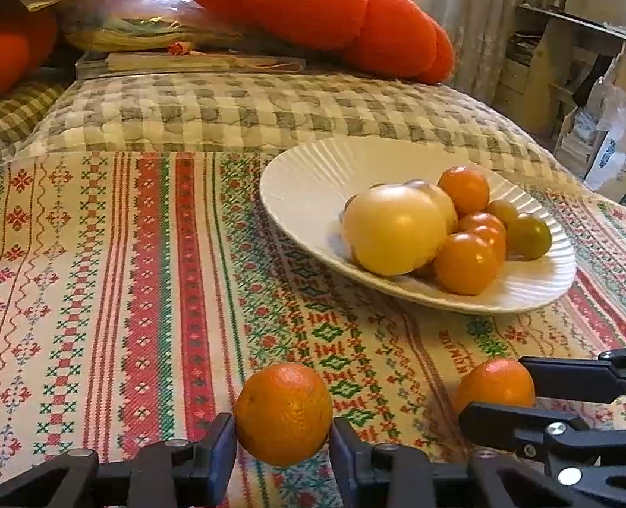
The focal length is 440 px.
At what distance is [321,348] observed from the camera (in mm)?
225

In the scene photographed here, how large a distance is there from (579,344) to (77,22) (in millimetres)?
638

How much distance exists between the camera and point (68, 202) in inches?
11.22

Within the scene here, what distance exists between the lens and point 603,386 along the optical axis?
0.154 metres

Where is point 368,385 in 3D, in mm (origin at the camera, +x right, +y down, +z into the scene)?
(28, 64, 210)

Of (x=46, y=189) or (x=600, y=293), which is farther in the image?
(x=600, y=293)

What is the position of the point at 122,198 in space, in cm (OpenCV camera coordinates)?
(-13.9, -4.4, 30.4)

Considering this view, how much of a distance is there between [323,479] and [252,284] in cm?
13.0

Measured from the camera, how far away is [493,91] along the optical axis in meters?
2.238

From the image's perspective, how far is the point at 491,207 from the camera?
0.301 metres

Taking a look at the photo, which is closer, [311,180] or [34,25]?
[311,180]

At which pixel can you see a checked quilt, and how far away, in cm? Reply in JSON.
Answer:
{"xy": [236, 107], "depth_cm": 34.7}

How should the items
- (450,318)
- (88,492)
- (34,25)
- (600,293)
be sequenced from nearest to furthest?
(88,492) < (450,318) < (600,293) < (34,25)

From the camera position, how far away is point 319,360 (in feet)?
0.720

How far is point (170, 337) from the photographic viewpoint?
0.219 m

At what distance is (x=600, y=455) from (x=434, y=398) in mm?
108

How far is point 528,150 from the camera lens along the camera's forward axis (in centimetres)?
44.4

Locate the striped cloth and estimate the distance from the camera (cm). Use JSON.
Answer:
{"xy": [105, 297], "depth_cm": 23.8}

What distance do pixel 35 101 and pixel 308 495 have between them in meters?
0.514
